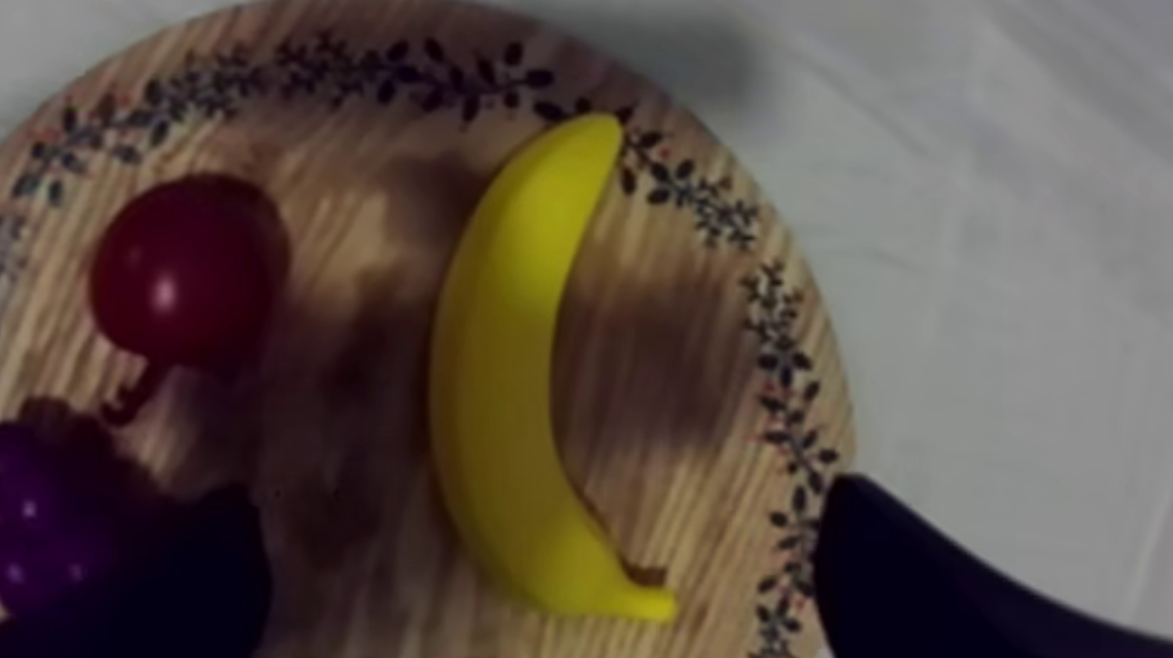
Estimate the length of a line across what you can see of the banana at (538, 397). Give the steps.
Real size ≈ 12.2 cm
Endpoints: (512, 159), (563, 611)
Size in the image = √((563 - 512)² + (611 - 159)²) = 455 px
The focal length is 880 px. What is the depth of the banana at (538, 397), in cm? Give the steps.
Distance = focal length × real size / size in the image = 880 × 12.2 / 455 = 23.6 cm
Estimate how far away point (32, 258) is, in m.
0.199
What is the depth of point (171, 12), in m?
0.207
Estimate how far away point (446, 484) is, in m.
0.224
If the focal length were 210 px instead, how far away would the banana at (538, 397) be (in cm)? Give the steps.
Distance = focal length × real size / size in the image = 210 × 12.2 / 455 = 5.6 cm
